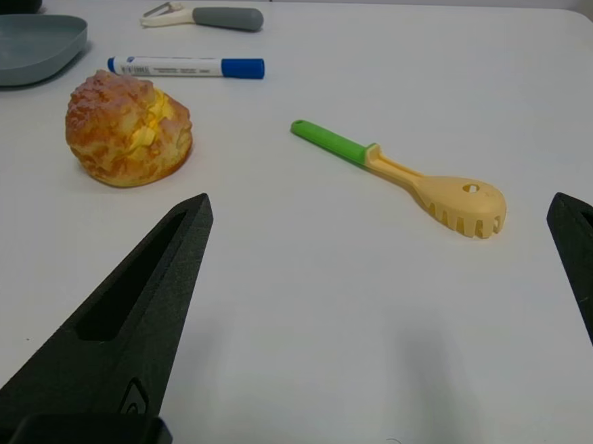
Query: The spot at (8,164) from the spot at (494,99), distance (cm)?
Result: 38.7
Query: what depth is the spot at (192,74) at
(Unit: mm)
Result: 422
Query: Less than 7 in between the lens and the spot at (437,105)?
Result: no
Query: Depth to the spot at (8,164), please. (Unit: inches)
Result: 13.1
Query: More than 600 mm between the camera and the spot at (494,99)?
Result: no
